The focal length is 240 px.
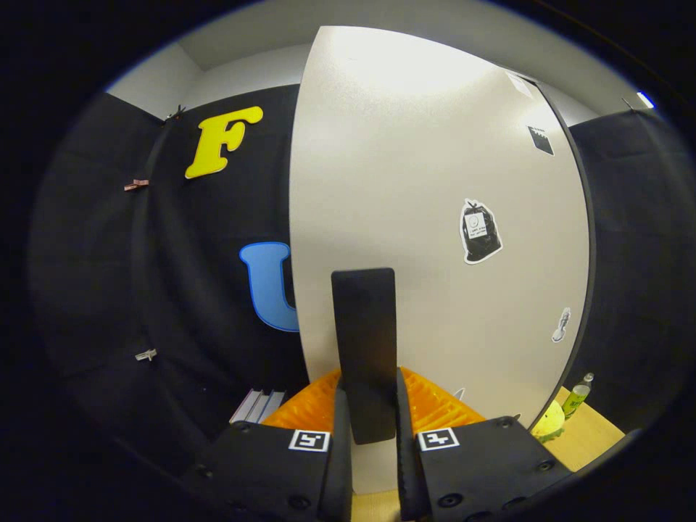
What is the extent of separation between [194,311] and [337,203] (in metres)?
0.65

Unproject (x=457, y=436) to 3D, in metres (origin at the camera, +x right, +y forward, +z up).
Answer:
(0.039, 0.058, -0.076)

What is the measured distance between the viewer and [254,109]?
23.21 inches

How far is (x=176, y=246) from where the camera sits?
0.57 metres

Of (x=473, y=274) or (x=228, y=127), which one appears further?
(x=228, y=127)

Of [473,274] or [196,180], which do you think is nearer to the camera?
[473,274]

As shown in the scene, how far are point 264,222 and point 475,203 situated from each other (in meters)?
0.55

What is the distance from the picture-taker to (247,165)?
0.60 meters

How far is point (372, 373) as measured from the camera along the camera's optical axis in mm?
116

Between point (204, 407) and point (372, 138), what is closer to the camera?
point (372, 138)

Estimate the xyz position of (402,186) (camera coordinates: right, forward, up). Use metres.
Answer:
(0.037, 0.156, 0.060)

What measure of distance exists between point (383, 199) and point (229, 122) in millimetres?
785

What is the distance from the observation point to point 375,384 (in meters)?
0.12

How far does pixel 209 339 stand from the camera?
0.58 meters

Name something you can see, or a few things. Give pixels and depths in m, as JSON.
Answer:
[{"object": "dark door handle", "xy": [364, 349], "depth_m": 0.117}, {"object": "pale cabinet door", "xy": [427, 181], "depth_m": 0.158}]

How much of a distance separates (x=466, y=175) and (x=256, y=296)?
572 millimetres

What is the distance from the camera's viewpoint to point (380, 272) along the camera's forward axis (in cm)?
11.9

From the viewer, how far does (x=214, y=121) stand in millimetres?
583
